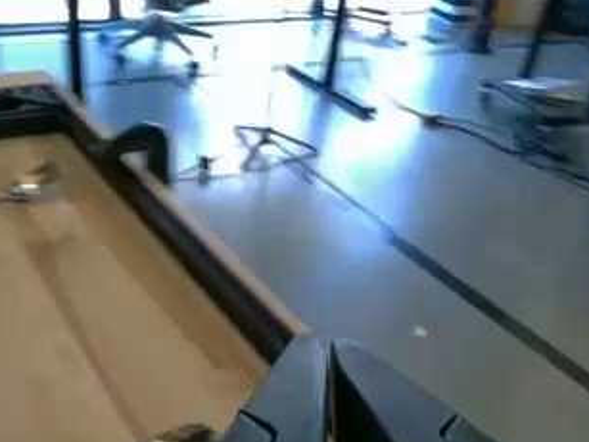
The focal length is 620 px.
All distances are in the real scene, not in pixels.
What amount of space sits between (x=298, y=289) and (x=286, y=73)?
201.0 centimetres

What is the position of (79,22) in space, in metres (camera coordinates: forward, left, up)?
(2.508, 0.861, 0.791)

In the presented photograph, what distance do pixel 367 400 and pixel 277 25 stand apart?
163.54 inches

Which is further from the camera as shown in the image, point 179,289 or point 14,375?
point 179,289

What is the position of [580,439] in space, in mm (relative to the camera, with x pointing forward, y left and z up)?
(1533, -713, -545)

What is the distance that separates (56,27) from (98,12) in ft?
0.89

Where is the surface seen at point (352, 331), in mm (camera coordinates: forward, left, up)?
(1777, -164, -318)

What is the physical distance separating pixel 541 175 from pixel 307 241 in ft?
4.42

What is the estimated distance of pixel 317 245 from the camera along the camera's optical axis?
2150 millimetres

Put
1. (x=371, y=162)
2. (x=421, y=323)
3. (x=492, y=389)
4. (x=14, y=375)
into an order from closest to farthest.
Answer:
(x=14, y=375), (x=492, y=389), (x=421, y=323), (x=371, y=162)

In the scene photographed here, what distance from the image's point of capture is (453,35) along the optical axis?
15.317 ft

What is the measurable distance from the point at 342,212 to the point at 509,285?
25.80 inches

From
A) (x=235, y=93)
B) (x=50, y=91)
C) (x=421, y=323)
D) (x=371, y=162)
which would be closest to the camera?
(x=50, y=91)

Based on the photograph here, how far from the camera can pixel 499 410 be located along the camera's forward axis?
1581 millimetres

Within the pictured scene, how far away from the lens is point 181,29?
352.6cm

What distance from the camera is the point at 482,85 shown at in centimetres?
386.1

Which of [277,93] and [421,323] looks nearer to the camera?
[421,323]

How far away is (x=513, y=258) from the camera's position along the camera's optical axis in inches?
88.38

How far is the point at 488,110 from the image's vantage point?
11.633 feet

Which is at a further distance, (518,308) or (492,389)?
(518,308)

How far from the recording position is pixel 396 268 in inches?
82.50

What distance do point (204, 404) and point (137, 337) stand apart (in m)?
0.07

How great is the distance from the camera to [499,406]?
5.232 ft
